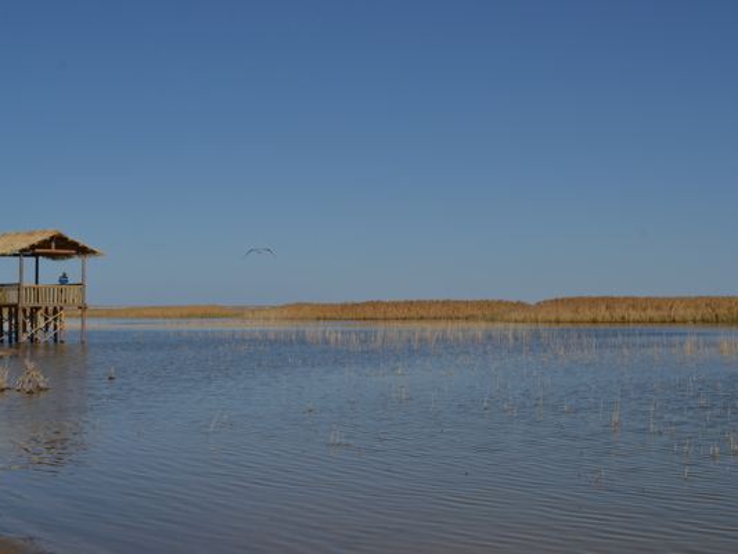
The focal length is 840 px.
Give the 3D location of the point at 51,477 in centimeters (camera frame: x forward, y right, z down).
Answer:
(965, -366, 231)

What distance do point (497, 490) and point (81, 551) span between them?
4.42 metres

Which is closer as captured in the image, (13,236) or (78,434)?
(78,434)

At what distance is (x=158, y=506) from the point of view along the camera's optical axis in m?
8.38

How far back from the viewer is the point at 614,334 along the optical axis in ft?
141

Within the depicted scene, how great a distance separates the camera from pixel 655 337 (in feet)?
131

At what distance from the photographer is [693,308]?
58.8m

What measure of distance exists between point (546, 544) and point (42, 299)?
34.5m

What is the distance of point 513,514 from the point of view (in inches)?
318

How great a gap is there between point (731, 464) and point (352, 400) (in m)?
8.29

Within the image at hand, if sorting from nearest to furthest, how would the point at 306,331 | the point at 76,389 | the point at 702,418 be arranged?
the point at 702,418, the point at 76,389, the point at 306,331

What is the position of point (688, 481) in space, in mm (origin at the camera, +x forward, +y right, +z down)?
(9547, 3620, 2312)

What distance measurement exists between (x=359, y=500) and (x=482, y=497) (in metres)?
1.29

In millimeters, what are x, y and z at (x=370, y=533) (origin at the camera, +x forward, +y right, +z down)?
(7391, 12, 2260)

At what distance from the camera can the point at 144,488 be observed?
9.18 metres

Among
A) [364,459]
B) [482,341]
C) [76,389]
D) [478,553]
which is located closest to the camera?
[478,553]

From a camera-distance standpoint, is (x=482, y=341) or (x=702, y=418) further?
(x=482, y=341)

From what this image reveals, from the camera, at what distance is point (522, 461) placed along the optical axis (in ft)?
35.3

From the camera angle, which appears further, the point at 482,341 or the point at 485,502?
the point at 482,341

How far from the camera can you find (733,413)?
14882mm

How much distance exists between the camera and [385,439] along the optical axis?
41.0 ft

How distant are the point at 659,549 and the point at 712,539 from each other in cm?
65

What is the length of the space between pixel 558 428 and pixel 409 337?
92.4 ft
